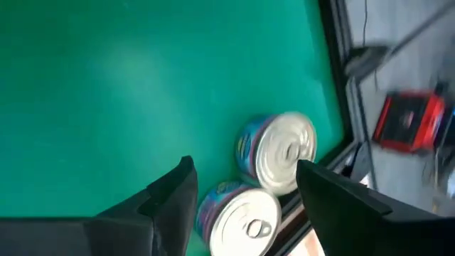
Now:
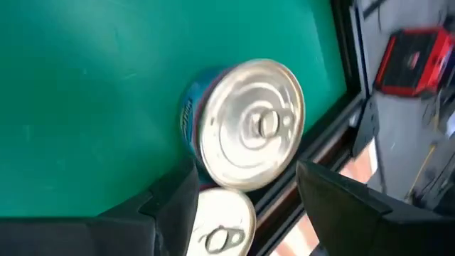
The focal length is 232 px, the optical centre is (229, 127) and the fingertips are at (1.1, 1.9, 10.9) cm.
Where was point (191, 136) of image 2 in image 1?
[247, 155]
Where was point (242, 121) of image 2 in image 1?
[278, 149]
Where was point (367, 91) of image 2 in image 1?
[359, 139]
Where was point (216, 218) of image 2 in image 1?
[255, 210]
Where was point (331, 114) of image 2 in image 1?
[333, 154]
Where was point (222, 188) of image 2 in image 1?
[261, 189]
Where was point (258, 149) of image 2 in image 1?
[286, 167]
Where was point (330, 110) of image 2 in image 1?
[332, 151]
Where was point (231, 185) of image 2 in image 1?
[267, 188]
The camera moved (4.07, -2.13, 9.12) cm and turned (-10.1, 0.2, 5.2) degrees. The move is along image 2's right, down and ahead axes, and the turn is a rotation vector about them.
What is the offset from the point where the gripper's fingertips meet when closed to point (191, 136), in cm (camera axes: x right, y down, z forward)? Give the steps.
Same point in image 1: (247, 155)
Lens distortion: small
Without the rotation = (247, 155) rotated by (10.1, -0.2, -5.2) degrees = (247, 112)
Disparity in x = 247 - 191 = 56 px
Pixels from centre = 247 - 229 = 18 px
Depth = (focal length * move right - pixels from centre * move ahead) / disparity = (232 * 4.07 - 18 * 9.12) / 56 = (944.24 - 164.16) / 56 = 780.08 / 56 = 13.9 cm
Right of the camera = (x - centre x) * depth / focal length = (191 - 229) * 13.9 / 232 = -2.3 cm
Down from the camera = (y - centre y) * depth / focal length = (136 - 127) * 13.9 / 232 = 0.5 cm
Offset = (right, down, depth) - fingertips = (-2.3, 0.5, 13.9) - (1.1, 1.9, 10.9) = (-3.4, -1.4, 3.0) cm
Between the fingers? no
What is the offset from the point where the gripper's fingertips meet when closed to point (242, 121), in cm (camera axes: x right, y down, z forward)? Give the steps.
Same point in image 1: (278, 149)
Lens distortion: small
Without the rotation = (278, 149) rotated by (10.1, -0.2, -5.2) degrees = (277, 104)
Disparity in x = 277 - 242 = 35 px
Pixels from centre = 277 - 229 = 48 px
Depth = (focal length * move right - pixels from centre * move ahead) / disparity = (232 * 4.07 - 48 * 9.12) / 35 = (944.24 - 437.76) / 35 = 506.48 / 35 = 14.5 cm
Right of the camera = (x - centre x) * depth / focal length = (242 - 229) * 14.5 / 232 = 0.8 cm
Down from the camera = (y - centre y) * depth / focal length = (121 - 127) * 14.5 / 232 = -0.4 cm
Offset = (right, down, depth) - fingertips = (0.8, -0.4, 14.5) - (1.1, 1.9, 10.9) = (-0.3, -2.3, 3.6) cm
Between the fingers? no
